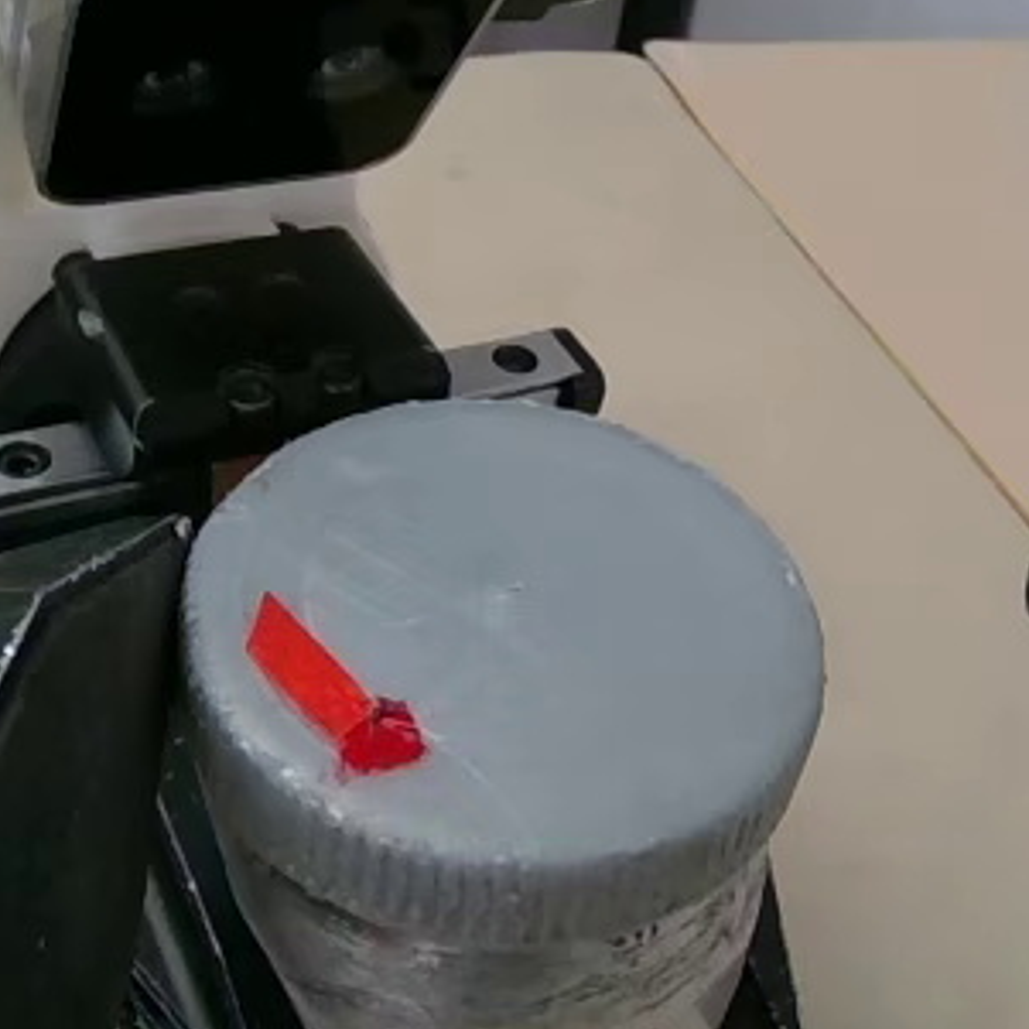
How much jaw opening does the lid require? A rough figure will do.

0.04 metres

